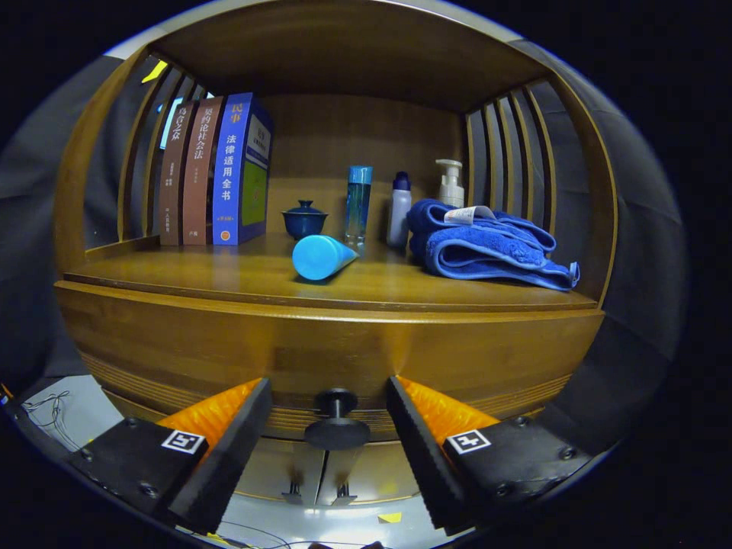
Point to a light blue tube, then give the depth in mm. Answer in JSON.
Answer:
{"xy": [322, 257], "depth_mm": 165}

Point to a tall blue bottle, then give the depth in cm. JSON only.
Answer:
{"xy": [358, 204], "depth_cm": 37.6}

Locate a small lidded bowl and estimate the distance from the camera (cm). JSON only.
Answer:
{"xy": [305, 219], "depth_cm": 35.4}

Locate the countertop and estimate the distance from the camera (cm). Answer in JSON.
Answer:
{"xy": [219, 278], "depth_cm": 15.1}

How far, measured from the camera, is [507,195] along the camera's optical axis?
344mm

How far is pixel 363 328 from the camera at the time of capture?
12.7cm

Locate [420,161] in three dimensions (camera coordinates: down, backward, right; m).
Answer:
(-0.266, -0.459, 0.119)

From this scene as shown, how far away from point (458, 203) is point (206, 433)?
0.459 meters

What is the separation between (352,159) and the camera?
43.9 cm

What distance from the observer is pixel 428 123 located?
43.5 cm

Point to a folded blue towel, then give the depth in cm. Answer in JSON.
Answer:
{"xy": [486, 243], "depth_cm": 20.9}

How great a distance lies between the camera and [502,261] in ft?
0.712

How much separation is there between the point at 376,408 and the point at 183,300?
0.475ft

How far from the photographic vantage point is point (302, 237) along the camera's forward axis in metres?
0.371

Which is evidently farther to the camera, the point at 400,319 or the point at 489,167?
the point at 489,167

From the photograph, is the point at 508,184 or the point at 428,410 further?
the point at 508,184

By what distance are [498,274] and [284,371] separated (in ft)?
0.686

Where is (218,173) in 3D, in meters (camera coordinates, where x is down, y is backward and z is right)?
(-0.159, -0.265, -0.189)

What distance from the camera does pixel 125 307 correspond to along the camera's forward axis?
0.337 ft

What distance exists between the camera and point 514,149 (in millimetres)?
308

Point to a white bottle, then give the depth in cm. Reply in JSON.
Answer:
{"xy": [399, 207], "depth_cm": 38.0}

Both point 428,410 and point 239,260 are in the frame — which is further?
point 239,260

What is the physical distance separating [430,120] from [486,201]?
23.8 cm
